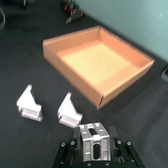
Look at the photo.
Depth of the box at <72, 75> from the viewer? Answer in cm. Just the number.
28.8
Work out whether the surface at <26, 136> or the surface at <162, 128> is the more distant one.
surface at <162, 128>
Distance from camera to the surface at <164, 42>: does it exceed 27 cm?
Yes.
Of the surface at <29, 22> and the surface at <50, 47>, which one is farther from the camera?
surface at <29, 22>
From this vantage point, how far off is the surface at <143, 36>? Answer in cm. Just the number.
73.4
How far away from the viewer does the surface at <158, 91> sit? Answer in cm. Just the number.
33.9
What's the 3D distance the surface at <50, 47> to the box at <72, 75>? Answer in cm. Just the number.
10.9
